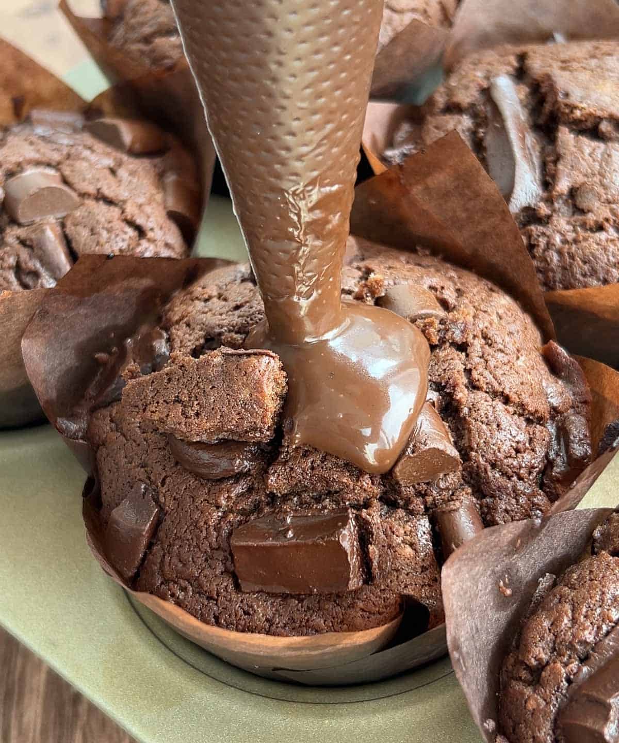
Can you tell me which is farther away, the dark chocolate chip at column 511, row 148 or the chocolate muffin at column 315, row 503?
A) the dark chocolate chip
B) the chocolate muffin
A
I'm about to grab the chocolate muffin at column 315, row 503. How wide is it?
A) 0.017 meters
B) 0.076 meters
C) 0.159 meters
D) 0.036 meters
B
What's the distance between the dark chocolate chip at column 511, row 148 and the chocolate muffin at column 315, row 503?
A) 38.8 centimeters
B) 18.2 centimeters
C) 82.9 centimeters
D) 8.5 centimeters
D
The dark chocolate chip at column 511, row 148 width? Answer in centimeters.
1.0 centimeters.
